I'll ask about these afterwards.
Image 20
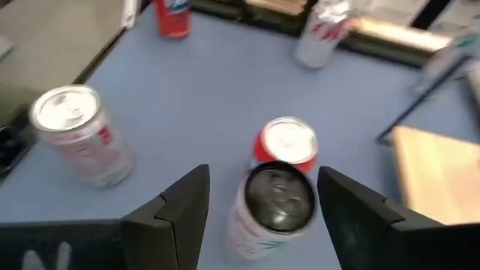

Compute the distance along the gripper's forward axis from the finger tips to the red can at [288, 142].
5.1 inches
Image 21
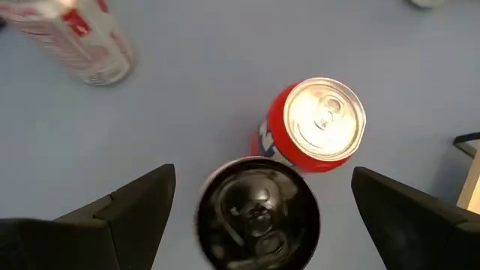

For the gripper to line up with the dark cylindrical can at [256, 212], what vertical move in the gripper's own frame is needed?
Down: 0.5 inches
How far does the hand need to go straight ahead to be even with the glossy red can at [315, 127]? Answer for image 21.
2.0 inches
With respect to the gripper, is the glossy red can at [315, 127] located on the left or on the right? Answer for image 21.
Right
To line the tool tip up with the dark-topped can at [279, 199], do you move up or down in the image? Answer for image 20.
Down
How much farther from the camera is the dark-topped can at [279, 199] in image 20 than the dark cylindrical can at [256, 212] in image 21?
2.6 inches
